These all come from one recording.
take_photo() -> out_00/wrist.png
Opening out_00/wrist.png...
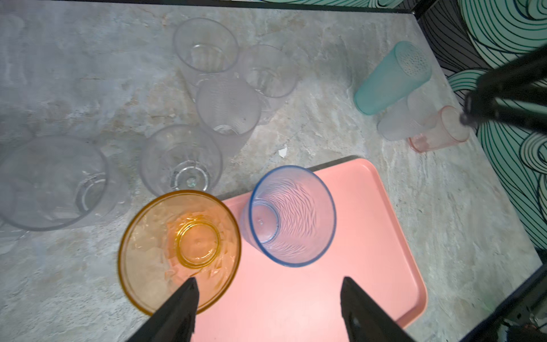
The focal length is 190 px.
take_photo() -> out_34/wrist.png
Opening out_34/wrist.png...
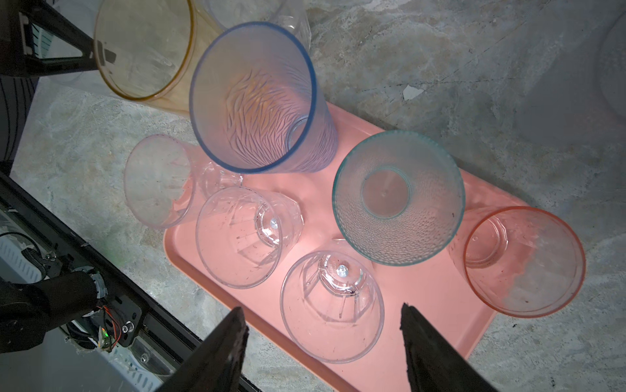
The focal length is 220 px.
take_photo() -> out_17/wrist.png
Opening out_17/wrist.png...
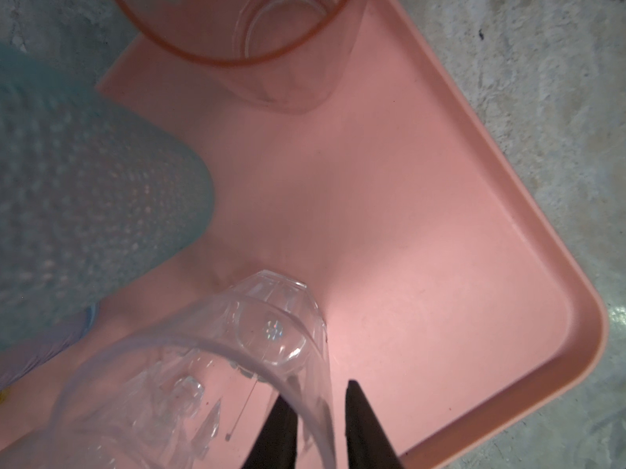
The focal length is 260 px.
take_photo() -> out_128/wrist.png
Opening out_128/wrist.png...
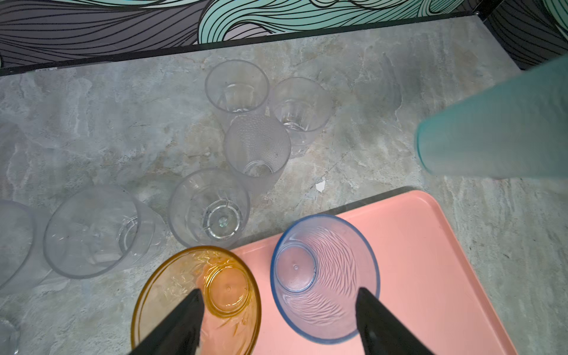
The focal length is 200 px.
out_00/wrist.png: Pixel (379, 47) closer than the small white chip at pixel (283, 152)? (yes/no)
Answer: no
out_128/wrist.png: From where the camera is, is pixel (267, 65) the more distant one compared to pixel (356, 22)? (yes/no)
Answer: no
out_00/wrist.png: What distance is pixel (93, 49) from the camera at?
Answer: Somewhere near 11.7 in.
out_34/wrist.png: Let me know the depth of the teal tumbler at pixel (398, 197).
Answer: About 5.5 in.
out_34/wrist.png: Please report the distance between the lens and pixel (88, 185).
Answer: Close to 13.9 in.
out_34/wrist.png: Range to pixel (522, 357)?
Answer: Close to 8.9 in.
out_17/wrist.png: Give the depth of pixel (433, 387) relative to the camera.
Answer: That's 6.2 in.
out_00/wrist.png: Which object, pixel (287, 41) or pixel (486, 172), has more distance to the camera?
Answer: I'd go with pixel (486, 172).
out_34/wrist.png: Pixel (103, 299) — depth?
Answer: Roughly 13.1 in.
